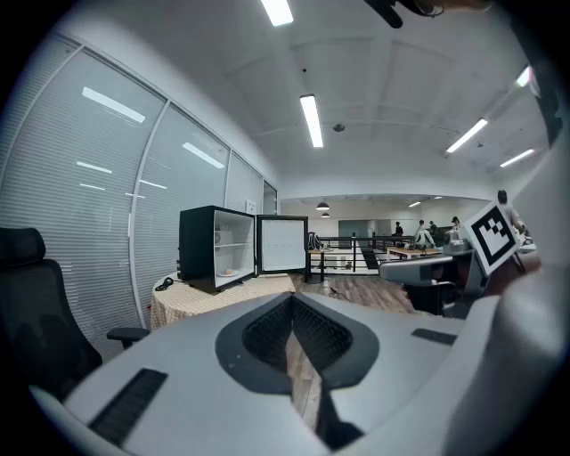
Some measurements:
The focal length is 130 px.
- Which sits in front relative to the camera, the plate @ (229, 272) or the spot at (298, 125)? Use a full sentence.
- Out of the plate @ (229, 272) and the spot at (298, 125), closest to the camera is the plate @ (229, 272).
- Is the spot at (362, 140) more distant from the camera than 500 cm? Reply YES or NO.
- NO
